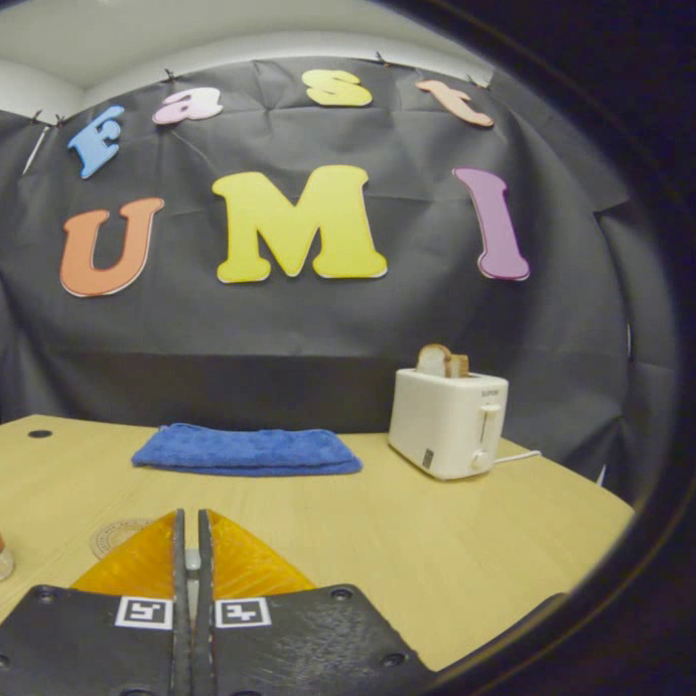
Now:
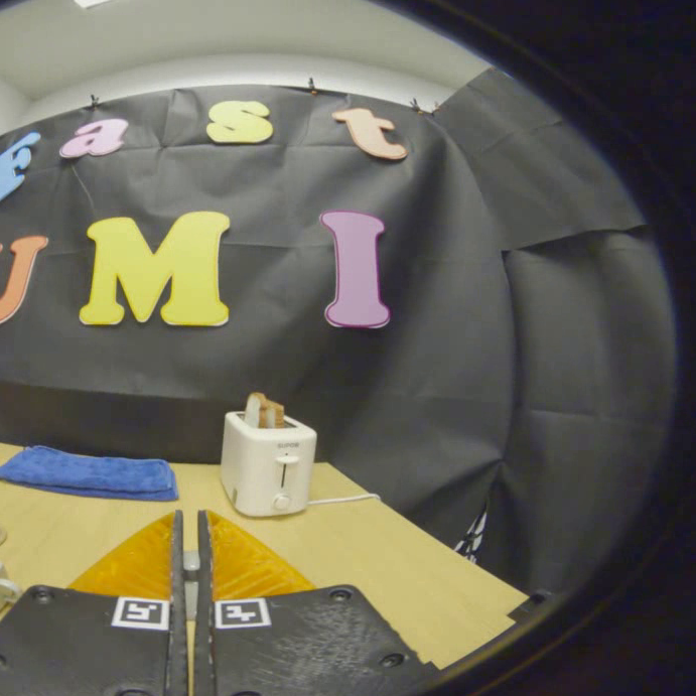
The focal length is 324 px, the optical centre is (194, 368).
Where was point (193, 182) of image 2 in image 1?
[314, 139]
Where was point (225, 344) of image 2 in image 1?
[385, 297]
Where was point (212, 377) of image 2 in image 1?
[377, 332]
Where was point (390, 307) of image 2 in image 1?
[528, 261]
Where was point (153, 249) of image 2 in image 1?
[293, 201]
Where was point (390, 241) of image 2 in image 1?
[513, 198]
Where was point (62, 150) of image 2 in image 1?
[155, 118]
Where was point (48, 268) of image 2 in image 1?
[170, 229]
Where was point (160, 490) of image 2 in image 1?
[344, 460]
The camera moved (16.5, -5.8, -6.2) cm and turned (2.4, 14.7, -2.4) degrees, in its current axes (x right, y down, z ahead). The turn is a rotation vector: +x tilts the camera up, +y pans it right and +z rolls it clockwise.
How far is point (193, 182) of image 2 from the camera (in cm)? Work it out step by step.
In image 1: (314, 139)
Lens distortion: too large to triangulate
Depth by eye ≈ 71.1 cm
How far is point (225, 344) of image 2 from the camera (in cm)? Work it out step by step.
In image 1: (385, 297)
Lens distortion: too large to triangulate
Depth by eye ≈ 67.4 cm
